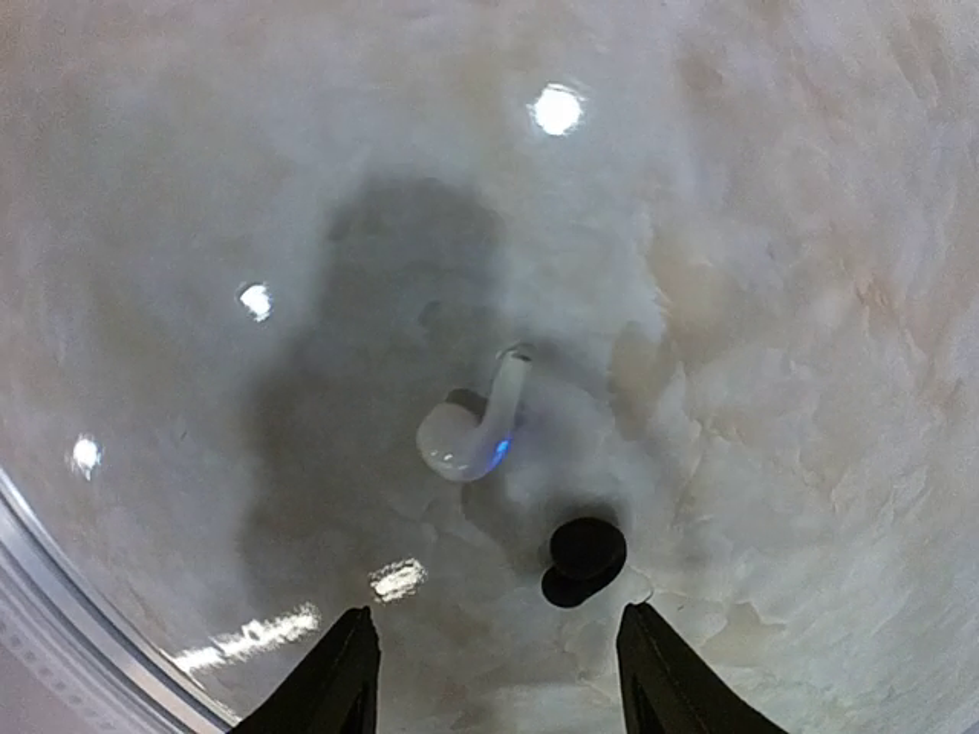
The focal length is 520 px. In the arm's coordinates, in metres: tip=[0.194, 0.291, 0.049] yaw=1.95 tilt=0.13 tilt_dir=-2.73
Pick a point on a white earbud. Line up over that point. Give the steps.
White earbud: pixel (464, 447)
Where the gripper would land: (496, 522)
Error right in the image ≈ -0.007 m
Error up in the image ≈ 0.023 m
Image right, in the arm's axes = (cos(yaw), sin(yaw)) = (cos(1.95), sin(1.95)) = (-0.370, 0.929)
Image up, in the arm's axes = (-sin(yaw), cos(yaw)) = (-0.929, -0.370)
Move = error right × image right + error up × image up = -0.007 × (-0.370, 0.929) + 0.023 × (-0.929, -0.370) = (-0.019, -0.015) m
Target = tip + move = (0.194, 0.291) + (-0.019, -0.015) = (0.175, 0.276) m
Distance to move = √((-0.019)² + (-0.015)²) = 0.024 m
Lined up already (within 0.02 m)? 0.024 ≥ 0.02, so no
